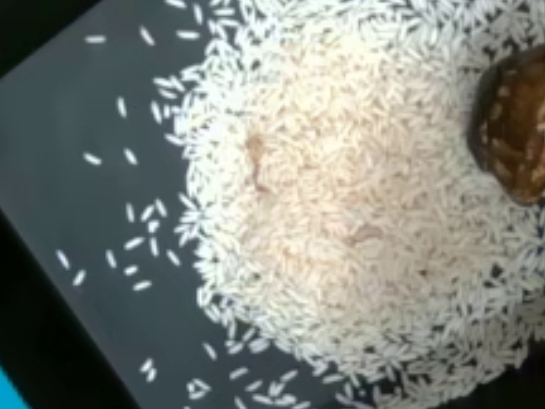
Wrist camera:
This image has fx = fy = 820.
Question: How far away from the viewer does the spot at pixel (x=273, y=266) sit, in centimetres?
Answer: 26.2 centimetres

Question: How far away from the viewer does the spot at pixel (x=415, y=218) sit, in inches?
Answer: 10.0 inches

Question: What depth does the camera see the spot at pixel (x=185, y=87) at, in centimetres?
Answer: 25.5 centimetres

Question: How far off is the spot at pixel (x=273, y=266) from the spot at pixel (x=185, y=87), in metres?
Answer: 0.063 metres

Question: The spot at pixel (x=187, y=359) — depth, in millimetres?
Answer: 273 millimetres

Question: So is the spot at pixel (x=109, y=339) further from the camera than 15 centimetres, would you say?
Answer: Yes

